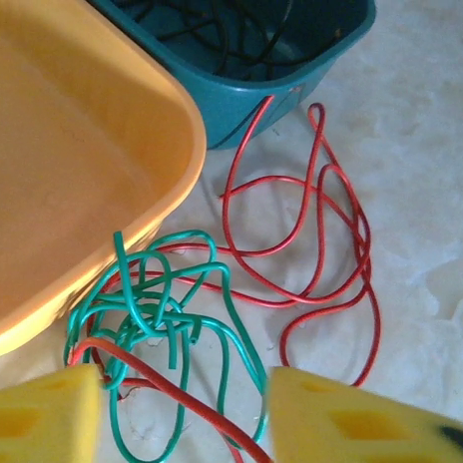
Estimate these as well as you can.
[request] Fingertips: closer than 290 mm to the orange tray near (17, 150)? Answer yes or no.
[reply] Yes
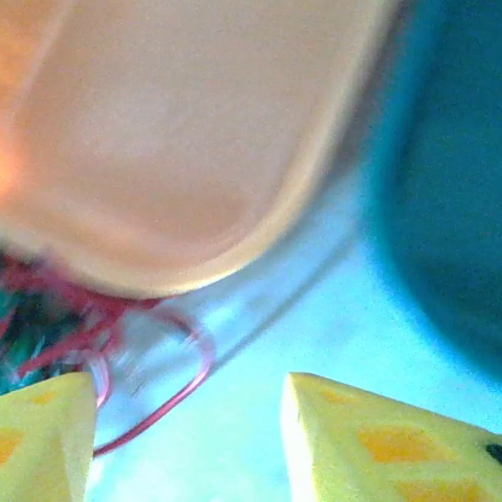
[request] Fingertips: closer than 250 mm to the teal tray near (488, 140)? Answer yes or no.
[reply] Yes
